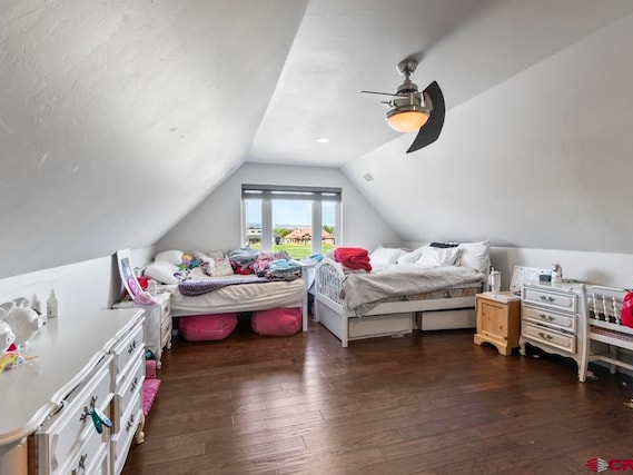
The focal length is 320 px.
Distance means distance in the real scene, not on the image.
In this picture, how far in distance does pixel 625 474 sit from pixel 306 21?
275cm

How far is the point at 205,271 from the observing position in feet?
13.4

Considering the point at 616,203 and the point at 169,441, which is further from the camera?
the point at 616,203

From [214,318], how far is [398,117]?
8.95 ft

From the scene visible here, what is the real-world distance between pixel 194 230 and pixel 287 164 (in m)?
1.75

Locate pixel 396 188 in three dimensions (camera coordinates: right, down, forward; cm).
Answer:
(114, -70, 452)

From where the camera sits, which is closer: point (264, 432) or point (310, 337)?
point (264, 432)

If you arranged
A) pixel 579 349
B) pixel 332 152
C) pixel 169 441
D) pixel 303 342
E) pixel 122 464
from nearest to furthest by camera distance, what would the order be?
pixel 122 464, pixel 169 441, pixel 579 349, pixel 303 342, pixel 332 152

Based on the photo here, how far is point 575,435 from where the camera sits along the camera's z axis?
1.87 metres

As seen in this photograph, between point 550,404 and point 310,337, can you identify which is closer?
point 550,404

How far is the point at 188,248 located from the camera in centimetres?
461

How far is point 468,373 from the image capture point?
2.67 metres

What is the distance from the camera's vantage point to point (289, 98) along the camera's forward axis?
8.48ft

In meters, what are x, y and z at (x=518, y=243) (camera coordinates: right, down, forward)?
(2.32, 0.06, 3.66)

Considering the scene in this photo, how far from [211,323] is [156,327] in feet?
2.64

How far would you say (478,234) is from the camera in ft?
13.4

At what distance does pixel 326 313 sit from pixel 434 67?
2760 millimetres

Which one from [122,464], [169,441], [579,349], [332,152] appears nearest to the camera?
[122,464]

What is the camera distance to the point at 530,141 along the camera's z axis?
8.20 ft

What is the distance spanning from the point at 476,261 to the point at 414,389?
2070mm

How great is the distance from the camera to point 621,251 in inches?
108

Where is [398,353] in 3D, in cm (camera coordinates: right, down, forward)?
(80, 113, 310)

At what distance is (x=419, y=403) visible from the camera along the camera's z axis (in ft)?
7.20
